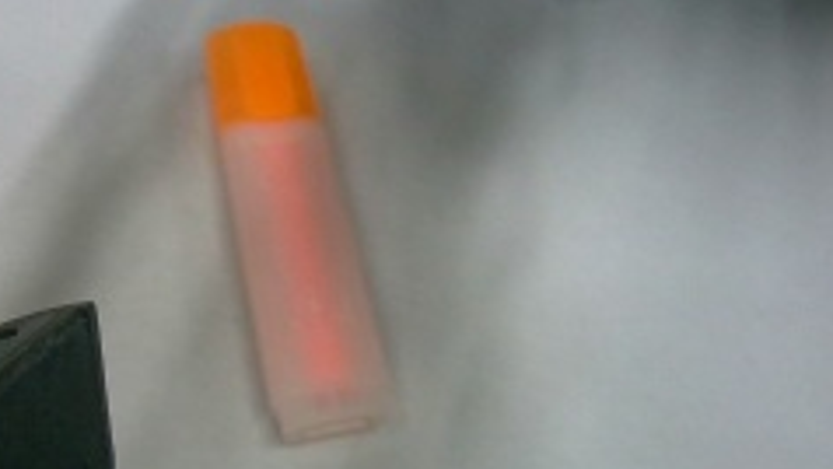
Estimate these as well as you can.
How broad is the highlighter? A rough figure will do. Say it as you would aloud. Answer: three centimetres
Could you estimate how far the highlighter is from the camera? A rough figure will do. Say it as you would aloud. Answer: eighteen centimetres
